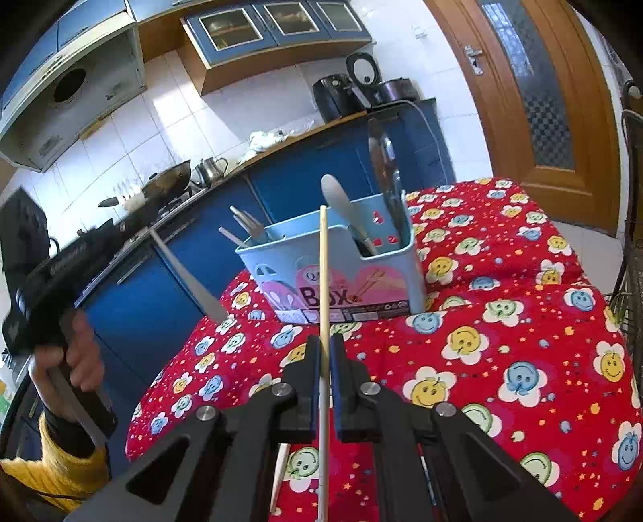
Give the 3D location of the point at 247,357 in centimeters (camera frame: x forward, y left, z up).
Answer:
(27.9, 9.1, -9.5)

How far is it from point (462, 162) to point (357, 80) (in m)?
0.83

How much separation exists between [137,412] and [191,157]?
1.18 metres

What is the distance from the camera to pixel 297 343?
10.49 inches

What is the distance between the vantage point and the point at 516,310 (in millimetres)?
164

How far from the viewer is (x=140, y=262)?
616mm

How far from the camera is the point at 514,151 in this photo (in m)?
0.90

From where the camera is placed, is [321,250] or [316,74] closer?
[321,250]

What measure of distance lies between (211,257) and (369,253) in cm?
67.0

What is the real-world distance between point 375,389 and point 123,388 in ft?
3.39

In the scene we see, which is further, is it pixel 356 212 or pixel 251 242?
pixel 251 242

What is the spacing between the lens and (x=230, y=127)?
3.499 feet

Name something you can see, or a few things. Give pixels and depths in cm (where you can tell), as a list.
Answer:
- white spoon [342, 204]: 23.8 cm
- wooden chopstick [323, 273]
- wooden fork [279, 477]

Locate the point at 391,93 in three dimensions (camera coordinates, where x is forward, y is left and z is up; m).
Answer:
(1.067, -0.391, 1.050)

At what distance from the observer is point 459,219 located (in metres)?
0.32

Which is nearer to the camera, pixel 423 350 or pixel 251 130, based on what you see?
pixel 423 350

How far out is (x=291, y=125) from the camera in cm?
123.4

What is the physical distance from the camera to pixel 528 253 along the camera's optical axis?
0.20 meters
